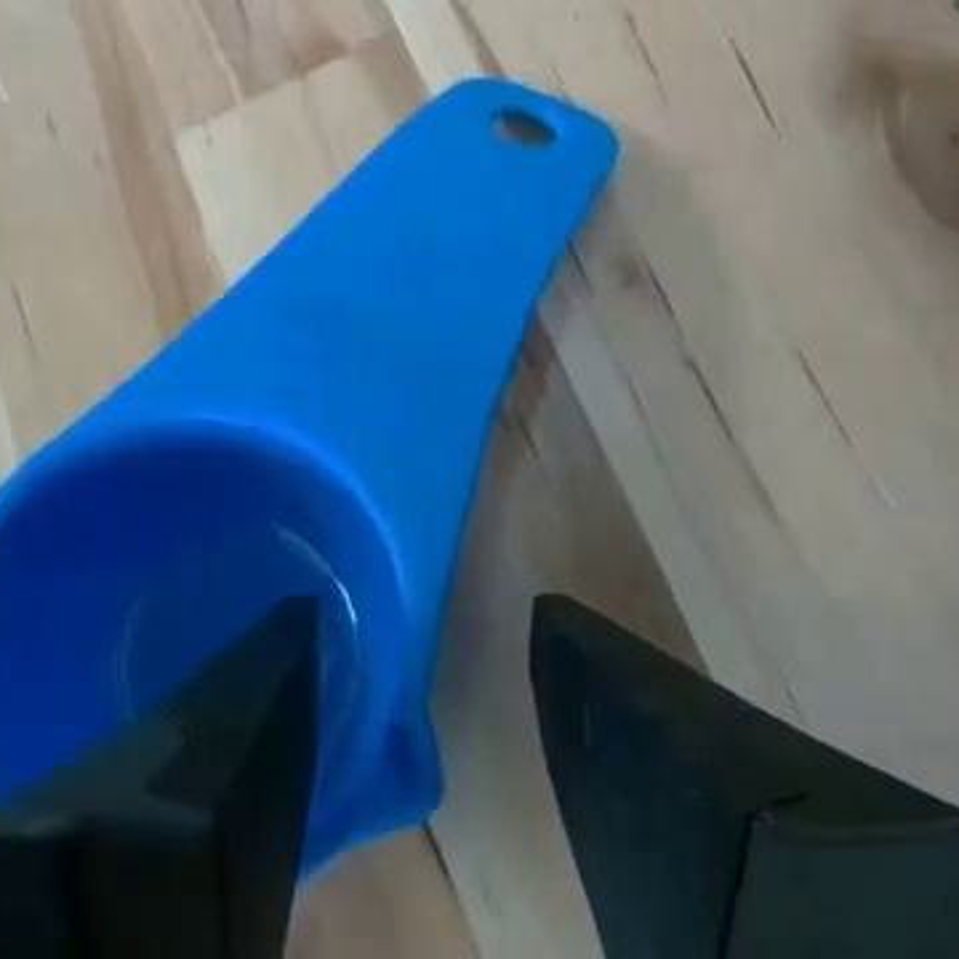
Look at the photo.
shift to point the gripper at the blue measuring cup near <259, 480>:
Left: 2 cm / up: 2 cm.
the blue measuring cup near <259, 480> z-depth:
12 cm.
